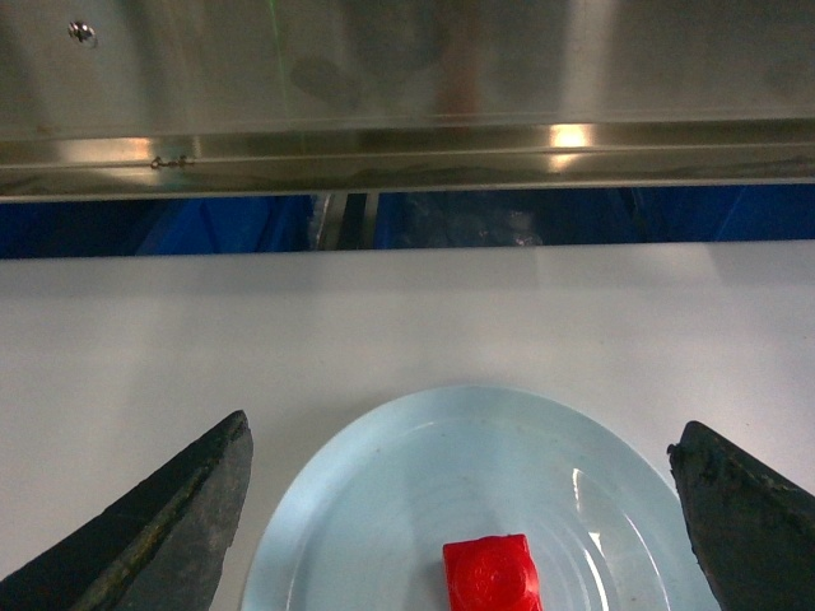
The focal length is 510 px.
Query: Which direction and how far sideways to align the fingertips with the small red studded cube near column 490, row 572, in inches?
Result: right 0.6 inches
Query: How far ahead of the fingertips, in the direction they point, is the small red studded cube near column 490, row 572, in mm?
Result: approx. 26 millimetres
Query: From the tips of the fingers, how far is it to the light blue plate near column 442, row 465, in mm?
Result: approx. 146 millimetres
